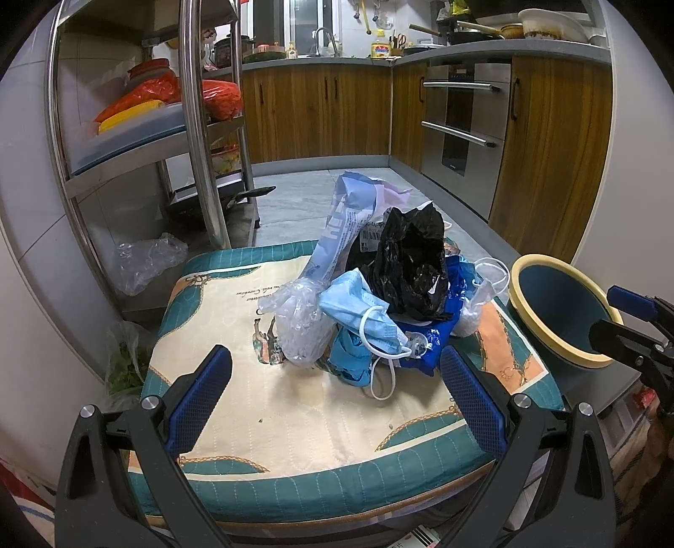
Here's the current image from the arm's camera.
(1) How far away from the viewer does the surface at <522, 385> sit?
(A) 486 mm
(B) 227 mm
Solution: (B) 227 mm
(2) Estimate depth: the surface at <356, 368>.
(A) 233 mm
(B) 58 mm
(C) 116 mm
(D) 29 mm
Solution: (A) 233 mm
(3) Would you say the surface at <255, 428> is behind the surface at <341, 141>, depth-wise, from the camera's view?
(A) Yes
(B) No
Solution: (B) No
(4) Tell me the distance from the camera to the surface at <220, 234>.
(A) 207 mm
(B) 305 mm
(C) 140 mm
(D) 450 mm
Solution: (D) 450 mm
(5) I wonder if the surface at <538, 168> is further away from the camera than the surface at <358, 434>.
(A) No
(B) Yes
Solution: (B) Yes
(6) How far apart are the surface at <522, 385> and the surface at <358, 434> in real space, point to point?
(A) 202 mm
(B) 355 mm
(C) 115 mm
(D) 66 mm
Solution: (A) 202 mm
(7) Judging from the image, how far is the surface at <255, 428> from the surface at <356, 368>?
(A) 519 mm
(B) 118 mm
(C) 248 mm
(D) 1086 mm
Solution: (B) 118 mm
